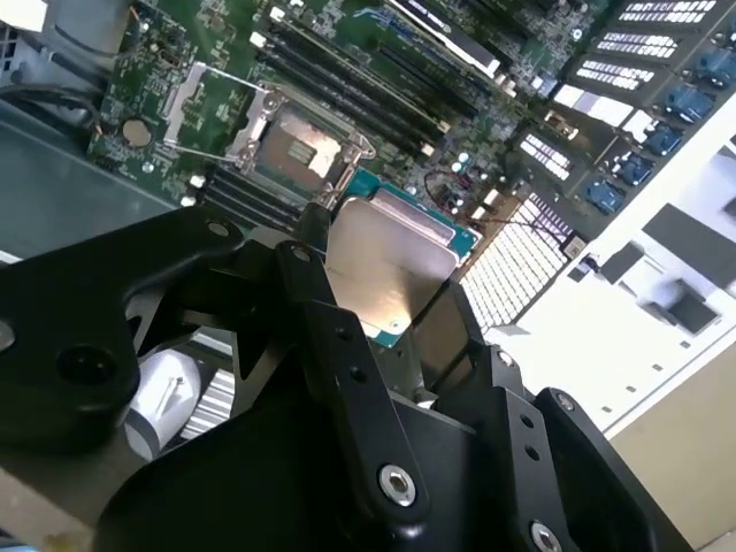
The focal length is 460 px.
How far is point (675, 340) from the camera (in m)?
0.509
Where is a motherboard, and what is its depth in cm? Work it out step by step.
Pixel: (265, 98)
Opposite edges: (102, 112), (533, 112)
Size in pixels = 533 - 102 = 431 px
Real size: about 33.0 cm
Depth = focal length * real size / size in pixels = 460 * 33.0 / 431 = 35.2 cm
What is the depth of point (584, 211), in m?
0.278
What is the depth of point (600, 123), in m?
0.277
